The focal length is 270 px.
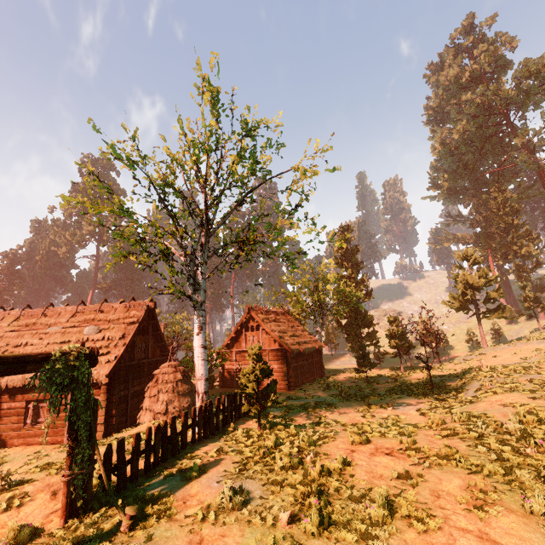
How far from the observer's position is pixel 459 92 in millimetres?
58281

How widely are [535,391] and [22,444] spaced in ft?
83.7

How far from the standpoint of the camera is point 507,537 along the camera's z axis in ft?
14.5

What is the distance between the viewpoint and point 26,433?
14445mm

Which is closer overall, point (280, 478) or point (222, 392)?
point (280, 478)

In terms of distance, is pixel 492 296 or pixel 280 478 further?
pixel 492 296

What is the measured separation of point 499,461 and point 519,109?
63629 mm

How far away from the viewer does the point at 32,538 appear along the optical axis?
5.48 m

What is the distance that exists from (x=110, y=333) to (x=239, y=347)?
13703mm

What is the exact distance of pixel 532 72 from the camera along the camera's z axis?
4284 centimetres

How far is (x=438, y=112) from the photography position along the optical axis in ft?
229

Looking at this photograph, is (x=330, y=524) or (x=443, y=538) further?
(x=330, y=524)

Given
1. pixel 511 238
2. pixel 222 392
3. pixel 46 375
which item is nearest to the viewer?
pixel 46 375

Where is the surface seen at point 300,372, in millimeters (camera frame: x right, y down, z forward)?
(2699, 9759, 26578)

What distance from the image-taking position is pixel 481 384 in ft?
53.0

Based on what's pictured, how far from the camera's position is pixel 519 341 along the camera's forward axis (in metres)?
26.8

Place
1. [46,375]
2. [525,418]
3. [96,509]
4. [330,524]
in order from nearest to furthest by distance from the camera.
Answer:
[330,524] < [46,375] < [96,509] < [525,418]

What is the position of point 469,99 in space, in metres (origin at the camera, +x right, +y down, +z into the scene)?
(36.22, -31.84, 50.06)

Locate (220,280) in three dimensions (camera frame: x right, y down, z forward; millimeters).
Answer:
(-14798, 2286, 77000)

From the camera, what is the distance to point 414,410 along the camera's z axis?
49.8 feet

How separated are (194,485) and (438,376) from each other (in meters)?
22.9

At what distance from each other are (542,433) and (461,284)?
25620 mm

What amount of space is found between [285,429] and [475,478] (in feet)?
23.9
